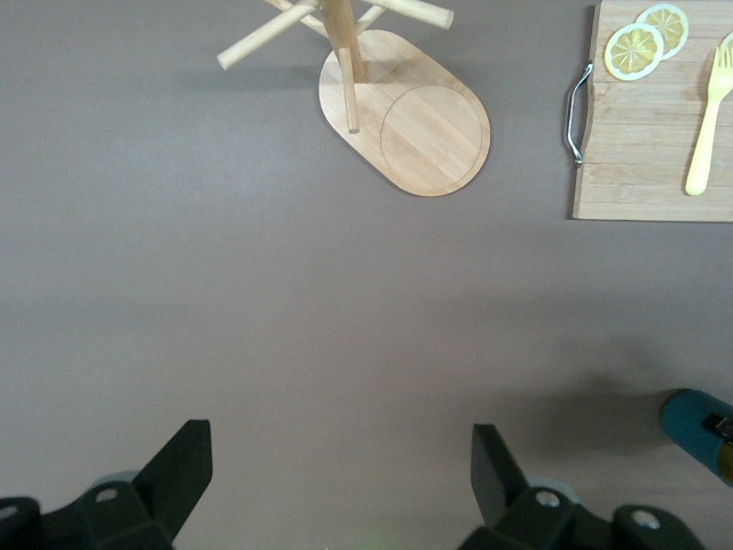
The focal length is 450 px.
Can you see whether pixel <288, 23> or pixel <397, 83> is farther from the camera?
Answer: pixel <397, 83>
Can you see whether pixel <426, 142> or pixel <435, 442> is farther from the camera?
Answer: pixel <435, 442>
Can you see whether pixel <385, 61> or pixel <171, 496> is farther from the camera?
Answer: pixel <385, 61>
Find the depth of pixel <171, 508>. In m, please.
Answer: 0.122 m
